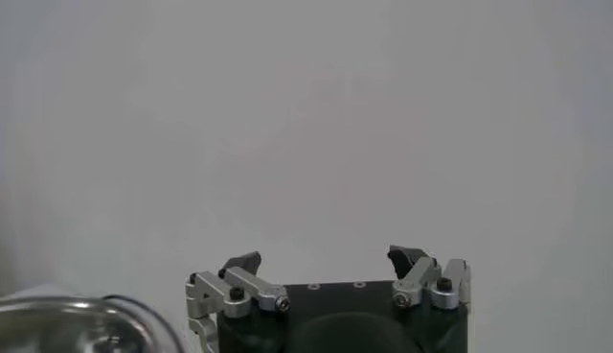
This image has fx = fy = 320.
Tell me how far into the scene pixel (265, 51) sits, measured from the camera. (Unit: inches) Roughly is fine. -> 17
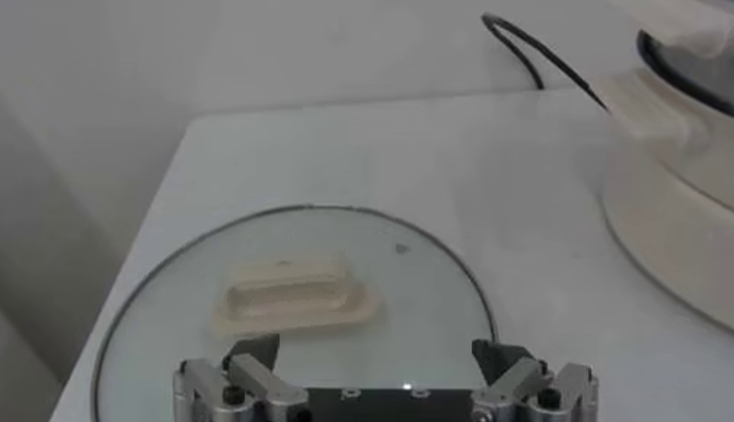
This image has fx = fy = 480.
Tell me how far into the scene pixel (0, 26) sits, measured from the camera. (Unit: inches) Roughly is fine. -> 20
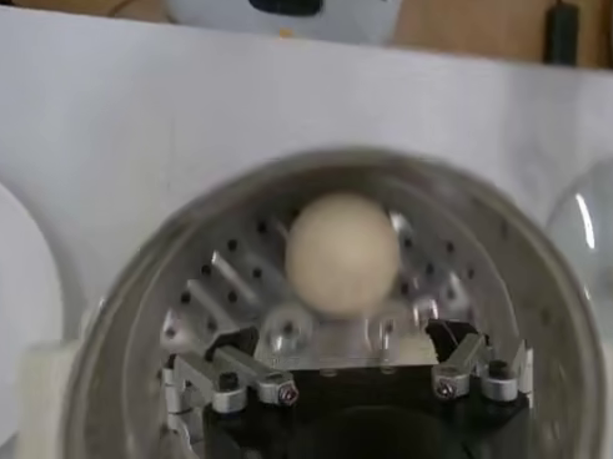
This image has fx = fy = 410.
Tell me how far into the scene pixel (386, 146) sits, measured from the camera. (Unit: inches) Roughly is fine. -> 17
